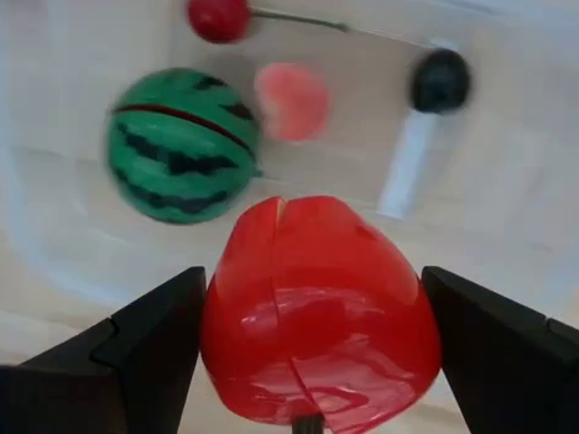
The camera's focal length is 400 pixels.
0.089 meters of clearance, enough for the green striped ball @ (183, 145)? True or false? true
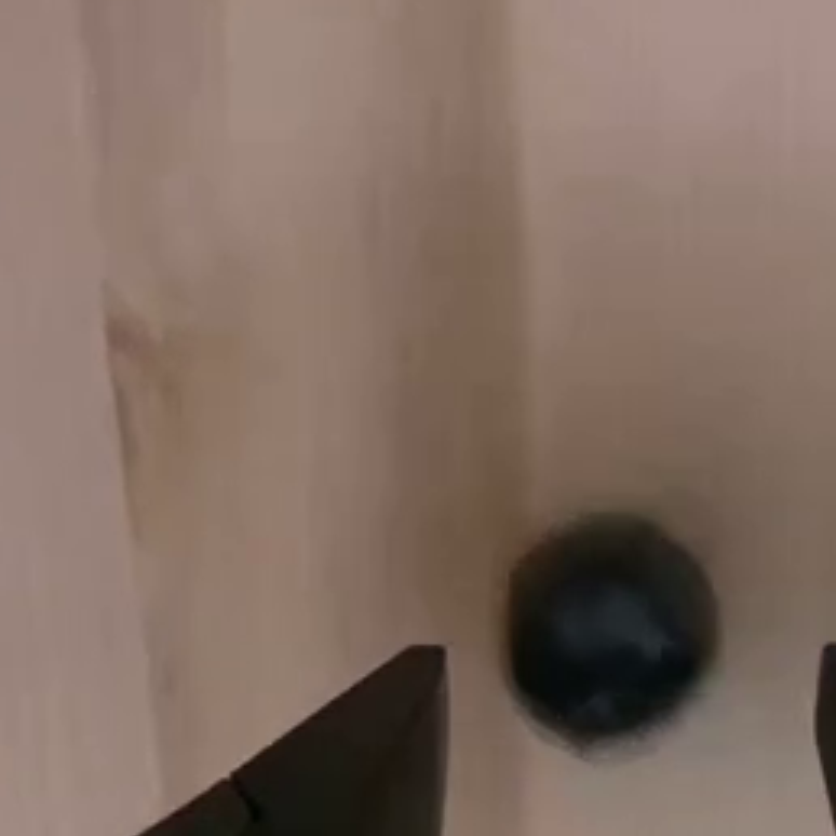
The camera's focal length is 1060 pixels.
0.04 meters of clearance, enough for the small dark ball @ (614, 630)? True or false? true
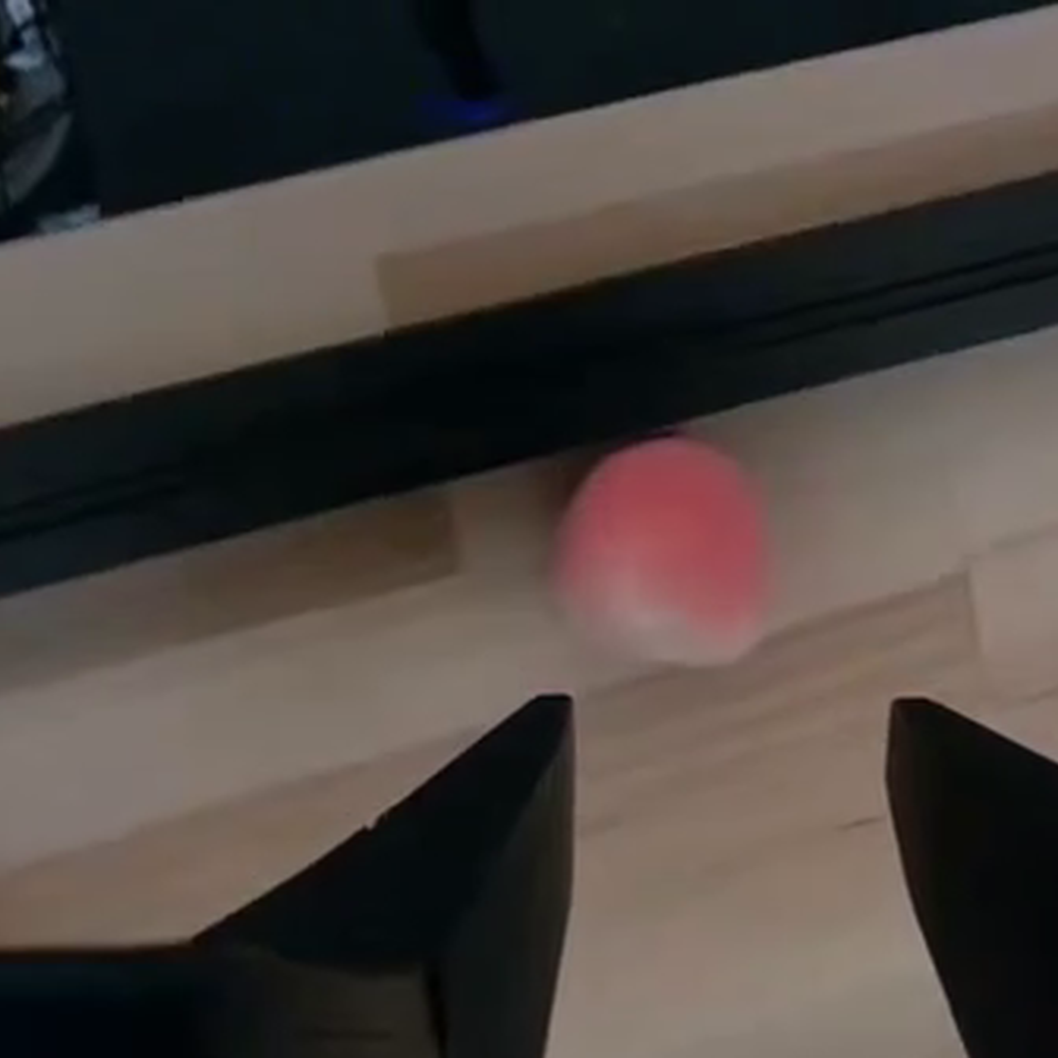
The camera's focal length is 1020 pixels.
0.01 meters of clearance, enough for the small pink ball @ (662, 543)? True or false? false
